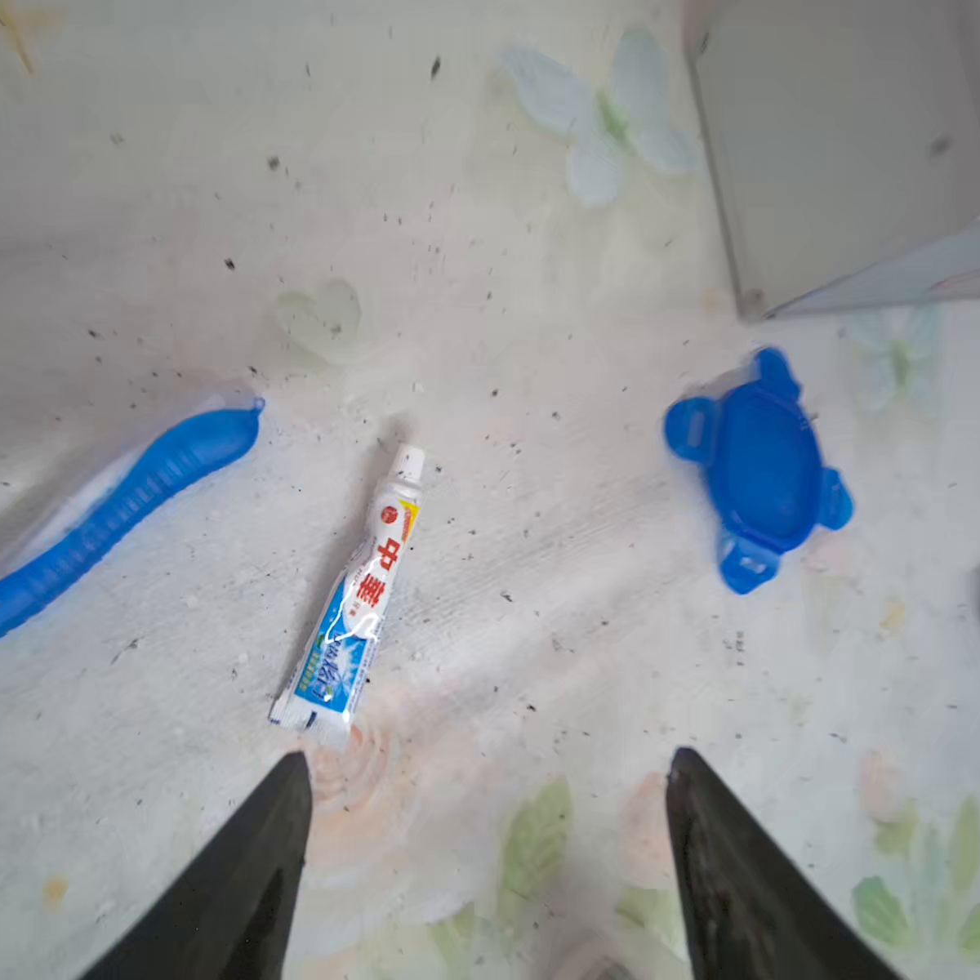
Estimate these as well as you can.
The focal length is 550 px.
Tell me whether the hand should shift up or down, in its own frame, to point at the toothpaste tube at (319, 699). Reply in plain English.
It's down.

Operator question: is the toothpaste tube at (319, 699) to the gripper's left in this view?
Yes

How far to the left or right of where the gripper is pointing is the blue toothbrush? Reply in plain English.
Should be 95 mm to the left.

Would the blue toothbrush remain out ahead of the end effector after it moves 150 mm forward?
No

